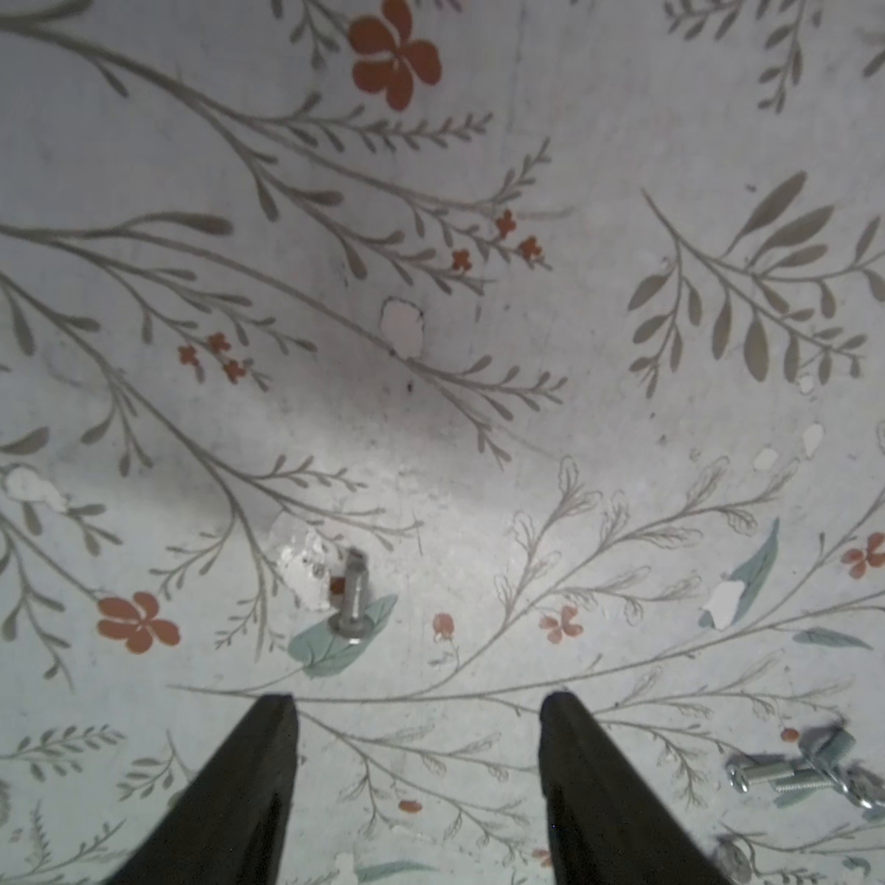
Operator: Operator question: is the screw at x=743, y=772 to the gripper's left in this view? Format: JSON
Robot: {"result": false}
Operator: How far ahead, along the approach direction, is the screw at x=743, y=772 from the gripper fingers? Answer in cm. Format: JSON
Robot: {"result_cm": 4.0}
